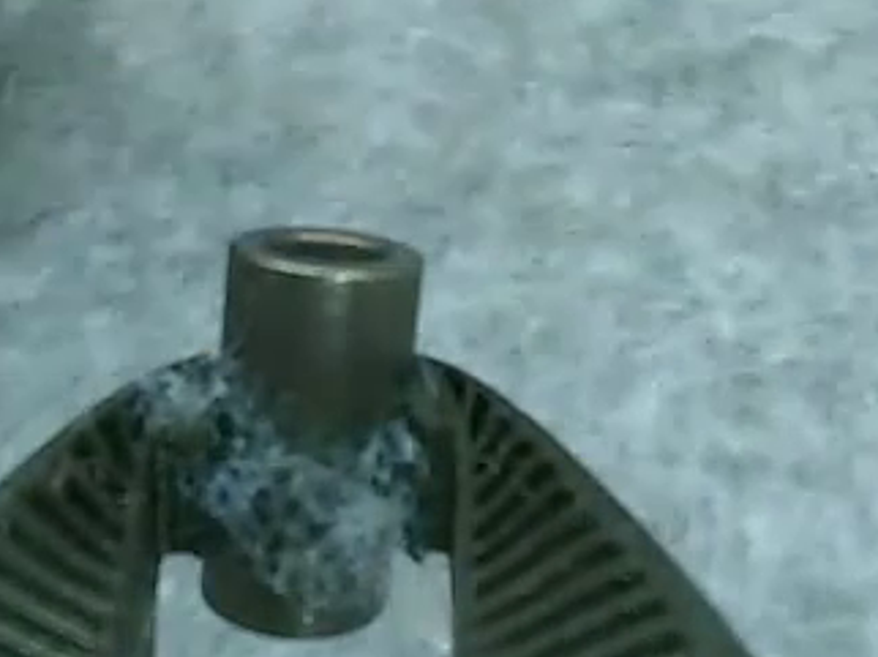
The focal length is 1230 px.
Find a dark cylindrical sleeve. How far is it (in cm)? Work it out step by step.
Pixel: (323, 295)
Edges: (297, 635), (330, 233)
Apparent size = √((330 − 297)² + (635 − 233)²) = 403 px
Real size ≈ 3.5 cm
Depth = focal length × real size / apparent size = 1230 × 3.5 / 403 = 10.7 cm
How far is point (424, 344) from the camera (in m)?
0.16
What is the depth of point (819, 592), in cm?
14.6
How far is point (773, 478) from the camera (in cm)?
15.0
